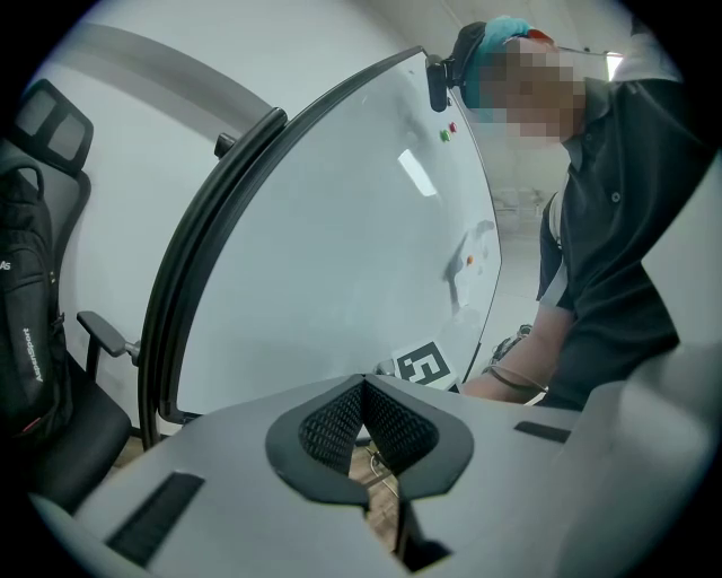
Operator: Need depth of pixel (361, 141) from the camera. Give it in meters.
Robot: Looks like 0.187 meters.
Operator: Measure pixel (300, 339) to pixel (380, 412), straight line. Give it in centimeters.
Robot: Looks like 13.9 centimeters.
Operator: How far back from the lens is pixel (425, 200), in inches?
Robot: It's roughly 11.6 inches from the lens.
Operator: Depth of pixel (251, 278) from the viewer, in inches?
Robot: Roughly 5.8 inches.
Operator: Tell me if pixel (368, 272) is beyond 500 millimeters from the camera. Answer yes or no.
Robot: No
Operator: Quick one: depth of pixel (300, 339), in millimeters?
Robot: That's 194 millimeters.
